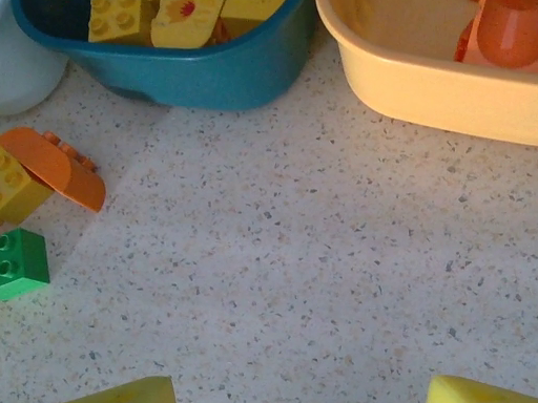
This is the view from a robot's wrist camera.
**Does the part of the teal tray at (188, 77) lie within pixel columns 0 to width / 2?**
Yes

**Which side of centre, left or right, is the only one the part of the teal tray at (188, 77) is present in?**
Left

